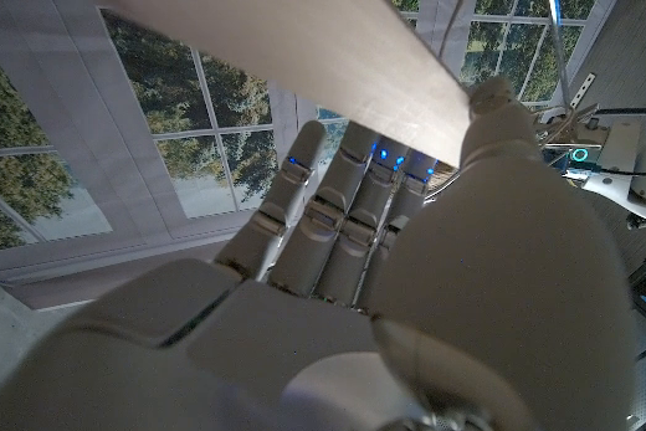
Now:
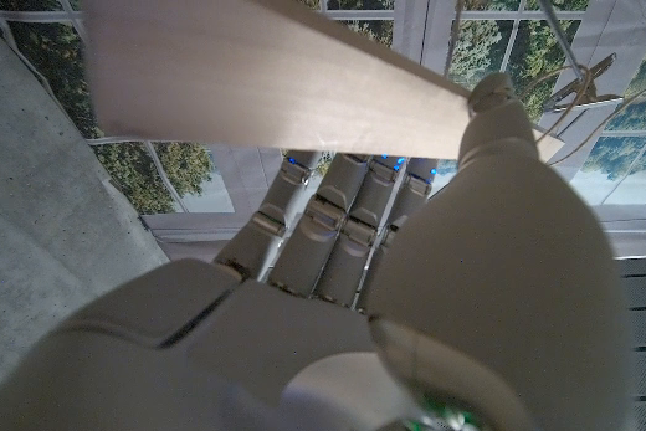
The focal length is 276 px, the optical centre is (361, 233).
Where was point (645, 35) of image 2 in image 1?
[463, 32]
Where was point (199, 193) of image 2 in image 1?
[58, 214]
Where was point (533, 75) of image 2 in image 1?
hidden
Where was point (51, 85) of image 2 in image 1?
out of view
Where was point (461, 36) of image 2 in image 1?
hidden
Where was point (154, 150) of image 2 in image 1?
out of view
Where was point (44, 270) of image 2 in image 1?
out of view
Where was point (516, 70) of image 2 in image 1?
hidden
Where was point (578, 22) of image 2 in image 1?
[415, 21]
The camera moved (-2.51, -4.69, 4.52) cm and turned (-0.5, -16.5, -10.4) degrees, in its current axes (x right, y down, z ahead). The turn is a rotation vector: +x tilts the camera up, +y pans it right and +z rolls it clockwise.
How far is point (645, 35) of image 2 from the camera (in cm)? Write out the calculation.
In image 1: (463, 32)
Lens distortion: small, but non-square pixels can throw off triangulation
Estimated depth ≈ 50.8 cm
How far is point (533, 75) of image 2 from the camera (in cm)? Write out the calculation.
In image 1: hidden, so can't triangulate
Estimated depth ≈ 53.8 cm
